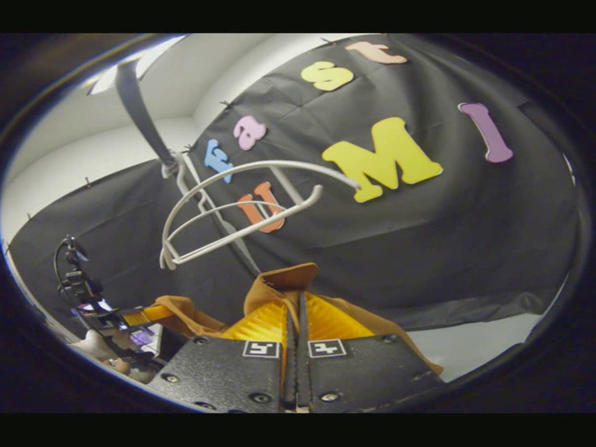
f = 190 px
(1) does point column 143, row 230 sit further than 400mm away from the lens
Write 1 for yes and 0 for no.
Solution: 1
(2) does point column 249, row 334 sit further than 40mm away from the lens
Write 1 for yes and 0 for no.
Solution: 1
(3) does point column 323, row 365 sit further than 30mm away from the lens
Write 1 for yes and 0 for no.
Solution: 1
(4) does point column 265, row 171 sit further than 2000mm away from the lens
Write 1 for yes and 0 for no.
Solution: 0
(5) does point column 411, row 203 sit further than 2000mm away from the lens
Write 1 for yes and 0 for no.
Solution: 0
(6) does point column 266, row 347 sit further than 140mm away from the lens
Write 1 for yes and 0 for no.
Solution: 0
